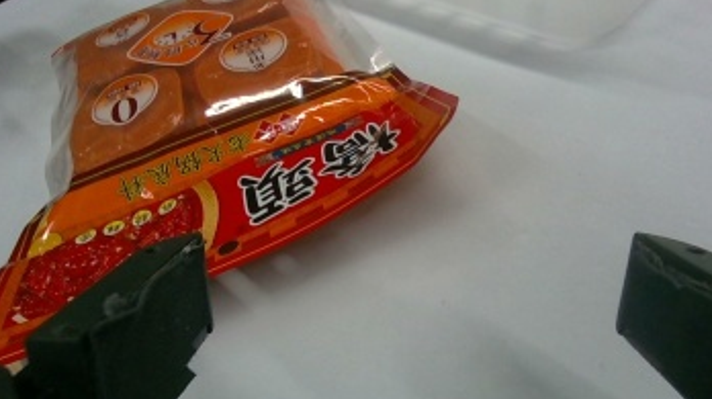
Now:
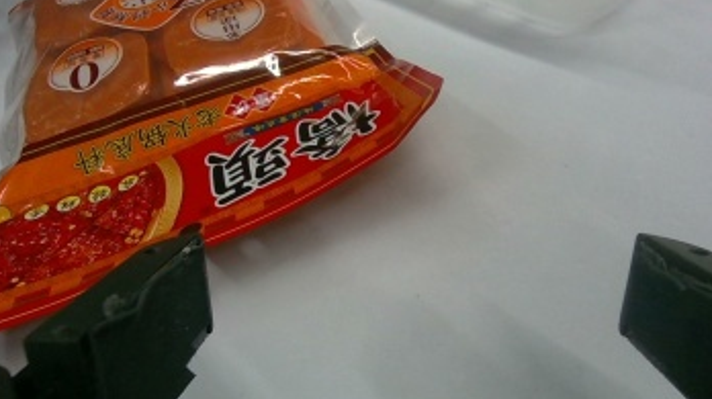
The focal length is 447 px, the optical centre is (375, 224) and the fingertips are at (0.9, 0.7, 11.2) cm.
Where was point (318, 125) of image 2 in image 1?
[342, 146]
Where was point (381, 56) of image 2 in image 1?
[398, 78]
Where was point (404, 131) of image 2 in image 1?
[423, 148]
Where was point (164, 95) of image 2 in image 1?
[197, 124]
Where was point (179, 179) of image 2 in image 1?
[214, 201]
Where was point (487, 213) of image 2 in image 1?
[507, 222]
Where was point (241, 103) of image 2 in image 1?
[268, 128]
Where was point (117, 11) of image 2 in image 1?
[151, 49]
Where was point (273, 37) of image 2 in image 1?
[296, 66]
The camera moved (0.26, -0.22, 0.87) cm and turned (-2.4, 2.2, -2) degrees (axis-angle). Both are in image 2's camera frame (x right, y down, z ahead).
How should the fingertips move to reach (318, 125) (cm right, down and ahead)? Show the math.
Match in image 1: (342, 146)
Lens distortion: small
Without the rotation = (342, 146) rotated by (2.4, -2.2, 2) degrees = (327, 125)
Parallax in x = 327 - 318 = 9 px, too small to triangulate
Depth by eye: about 16.4 cm
Right of the camera = (x - centre x) * depth / focal length = (318 - 375) * 16.4 / 447 = -2.1 cm
Down from the camera = (y - centre y) * depth / focal length = (125 - 224) * 16.4 / 447 = -3.6 cm
From the fingertips = (right, down, depth) - fingertips = (-2.1, -3.6, 16.4) - (0.9, 0.7, 11.2) = (-3.0, -4.3, 5.2) cm
Between the fingers? no
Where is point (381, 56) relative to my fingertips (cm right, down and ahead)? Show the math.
Match in image 1: (398, 78)
Lens distortion: small
Without the rotation = (398, 78) rotated by (2.4, -2.2, 2) degrees = (387, 58)
Parallax in x = 387 - 381 = 6 px, too small to triangulate
Depth by eye: about 18.0 cm
Right of the camera = (x - centre x) * depth / focal length = (381 - 375) * 18.0 / 447 = 0.2 cm
Down from the camera = (y - centre y) * depth / focal length = (56 - 224) * 18.0 / 447 = -6.8 cm
From the fingertips = (right, down, depth) - fingertips = (0.2, -6.8, 18.0) - (0.9, 0.7, 11.2) = (-0.7, -7.5, 6.8) cm
Between the fingers? no
